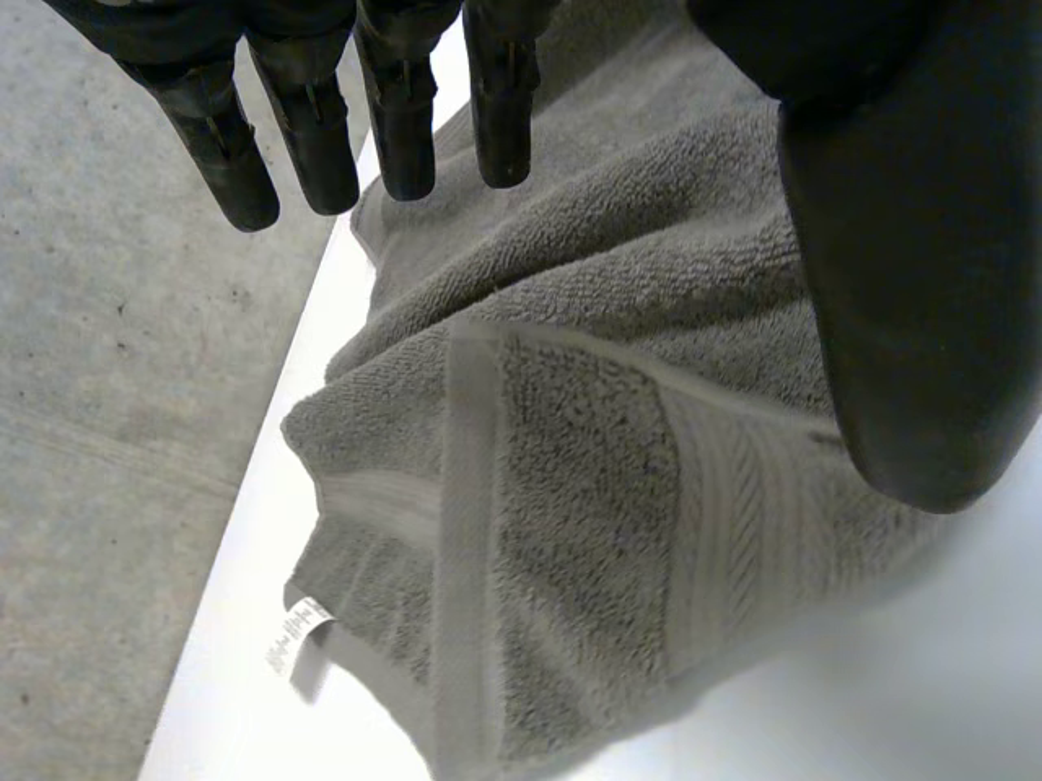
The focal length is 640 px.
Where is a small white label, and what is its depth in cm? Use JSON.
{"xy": [305, 614], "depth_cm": 35.3}
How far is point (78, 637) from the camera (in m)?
0.532
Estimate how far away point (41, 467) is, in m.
0.552
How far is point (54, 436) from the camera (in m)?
0.565
